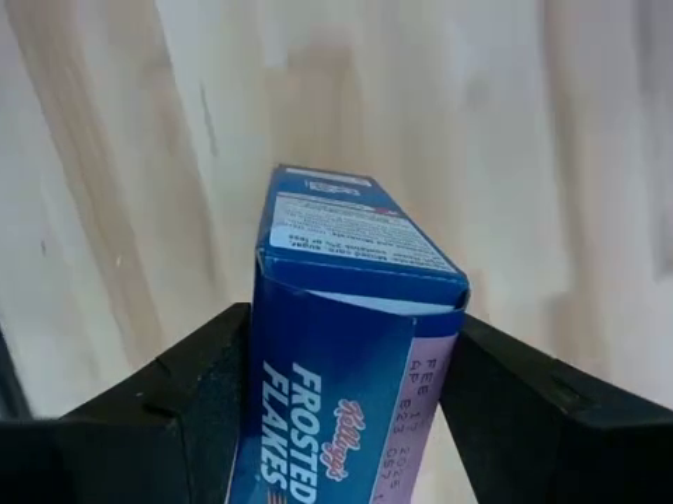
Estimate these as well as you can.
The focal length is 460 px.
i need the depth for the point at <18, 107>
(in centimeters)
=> 22.7 centimeters from the camera.
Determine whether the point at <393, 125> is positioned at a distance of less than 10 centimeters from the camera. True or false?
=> false
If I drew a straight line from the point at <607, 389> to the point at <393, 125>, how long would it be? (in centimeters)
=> About 18.1 centimeters, straight-line.
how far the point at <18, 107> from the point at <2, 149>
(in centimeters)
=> About 2.5 centimeters apart.
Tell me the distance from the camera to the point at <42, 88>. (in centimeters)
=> Depth: 22.5 centimeters.
